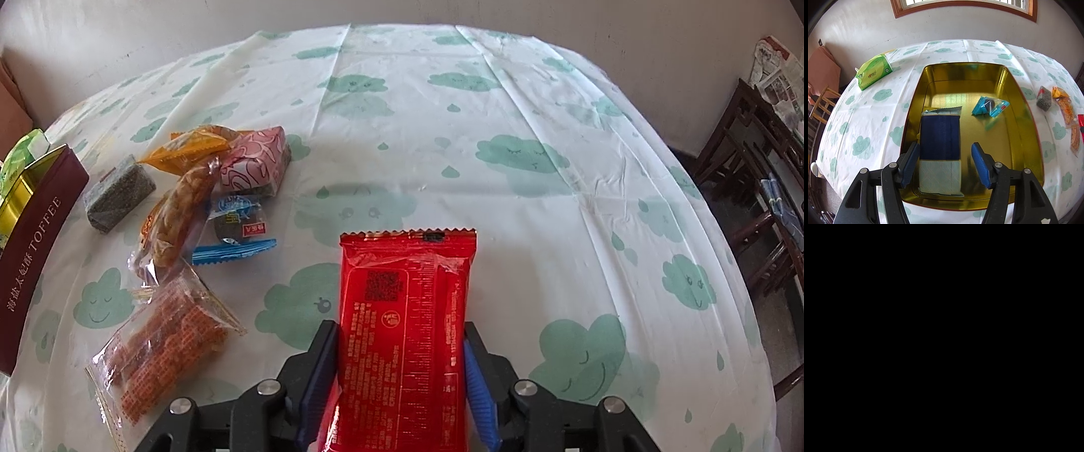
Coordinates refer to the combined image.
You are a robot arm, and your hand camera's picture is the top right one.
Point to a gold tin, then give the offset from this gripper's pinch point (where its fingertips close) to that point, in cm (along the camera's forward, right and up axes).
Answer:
(1025, 110), offset (-0.1, 12.3, 4.5)

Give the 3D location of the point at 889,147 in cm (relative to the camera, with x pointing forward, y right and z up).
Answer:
(16.8, -10.2, -5.4)

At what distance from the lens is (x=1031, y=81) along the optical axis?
0.704ft

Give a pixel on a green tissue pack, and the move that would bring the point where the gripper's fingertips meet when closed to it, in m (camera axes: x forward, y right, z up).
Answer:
[874,74], offset (0.139, -0.230, 0.174)

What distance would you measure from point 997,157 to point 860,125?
0.300 meters

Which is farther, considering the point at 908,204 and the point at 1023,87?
the point at 1023,87

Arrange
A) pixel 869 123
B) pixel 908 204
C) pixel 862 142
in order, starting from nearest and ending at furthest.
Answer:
pixel 908 204 → pixel 862 142 → pixel 869 123

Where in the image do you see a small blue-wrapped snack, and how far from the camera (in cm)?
[989,106], 16.3 cm

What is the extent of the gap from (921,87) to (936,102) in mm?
44

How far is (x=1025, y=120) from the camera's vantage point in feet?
0.432

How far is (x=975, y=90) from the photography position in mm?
216

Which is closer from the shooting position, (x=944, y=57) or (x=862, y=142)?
(x=862, y=142)

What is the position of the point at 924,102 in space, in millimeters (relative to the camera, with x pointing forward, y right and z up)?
(209, -41, 30)

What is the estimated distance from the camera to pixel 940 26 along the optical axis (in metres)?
0.789

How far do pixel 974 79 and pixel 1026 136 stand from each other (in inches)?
6.44

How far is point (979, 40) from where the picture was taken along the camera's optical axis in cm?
39.9

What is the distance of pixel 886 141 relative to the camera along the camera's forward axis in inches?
6.89

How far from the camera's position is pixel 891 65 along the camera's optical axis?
13.35 inches

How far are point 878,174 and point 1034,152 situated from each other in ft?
0.589

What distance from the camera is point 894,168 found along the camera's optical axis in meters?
0.070
